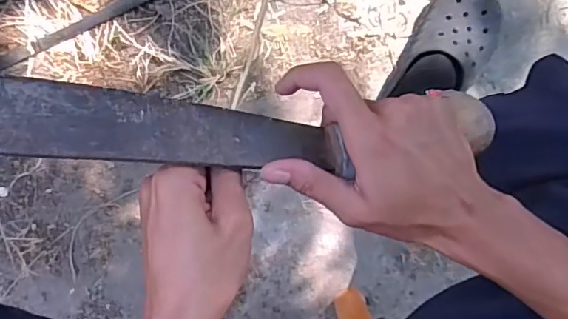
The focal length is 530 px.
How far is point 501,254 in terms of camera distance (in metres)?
0.348

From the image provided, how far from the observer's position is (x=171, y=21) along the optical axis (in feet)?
2.689

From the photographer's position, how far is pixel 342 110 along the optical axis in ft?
1.082

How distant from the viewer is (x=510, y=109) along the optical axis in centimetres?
60.5

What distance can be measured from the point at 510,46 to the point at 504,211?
2.080ft

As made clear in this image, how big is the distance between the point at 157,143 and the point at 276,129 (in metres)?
0.084

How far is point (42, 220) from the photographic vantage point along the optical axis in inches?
31.88

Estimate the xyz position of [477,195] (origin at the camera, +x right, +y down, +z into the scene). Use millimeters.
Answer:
(122, 22, 349)

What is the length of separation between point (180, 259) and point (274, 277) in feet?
1.845

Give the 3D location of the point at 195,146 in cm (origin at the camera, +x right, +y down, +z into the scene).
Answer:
(-5.5, -0.8, 32.1)

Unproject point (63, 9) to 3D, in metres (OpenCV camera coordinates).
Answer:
(-0.356, -0.241, 0.809)

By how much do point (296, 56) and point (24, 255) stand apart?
0.536 metres

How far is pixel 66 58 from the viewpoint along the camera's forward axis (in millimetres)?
803

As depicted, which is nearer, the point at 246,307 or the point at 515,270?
the point at 515,270

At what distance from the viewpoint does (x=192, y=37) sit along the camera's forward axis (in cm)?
81.6

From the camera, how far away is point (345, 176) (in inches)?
13.78

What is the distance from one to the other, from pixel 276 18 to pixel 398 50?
0.204 meters

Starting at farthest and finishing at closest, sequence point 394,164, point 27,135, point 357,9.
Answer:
point 357,9
point 394,164
point 27,135

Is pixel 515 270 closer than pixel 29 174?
Yes

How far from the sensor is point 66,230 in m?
0.816

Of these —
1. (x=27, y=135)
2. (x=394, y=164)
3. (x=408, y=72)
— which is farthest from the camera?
(x=408, y=72)

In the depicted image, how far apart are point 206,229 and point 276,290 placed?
1.856 feet

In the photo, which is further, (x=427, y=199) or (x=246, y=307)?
(x=246, y=307)
